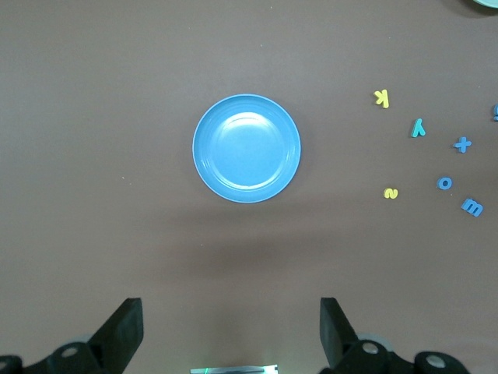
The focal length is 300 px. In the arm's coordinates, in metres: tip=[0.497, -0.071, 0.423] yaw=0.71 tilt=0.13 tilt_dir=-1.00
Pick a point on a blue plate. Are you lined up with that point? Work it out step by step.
Blue plate: pixel (246, 148)
Spot straight below the gripper: (249, 175)
Gap right in the picture ≈ -0.007 m
Gap up in the picture ≈ 0.051 m
Picture right, in the arm's axes = (cos(yaw), sin(yaw)) = (cos(0.71), sin(0.71)) = (0.758, 0.652)
Picture up, in the arm's axes = (-sin(yaw), cos(yaw)) = (-0.652, 0.758)
Move = gap right * picture right + gap up * picture up = -0.007 * (0.758, 0.652) + 0.051 * (-0.652, 0.758) = (-0.039, 0.034) m
Goal = tip + move = (0.497, -0.071) + (-0.039, 0.034) = (0.458, -0.037) m
Length of the move = sqrt((-0.039)^2 + 0.034^2) = 0.052 m
Lined up (within 0.02 m)? 0.052 >= 0.02, so no
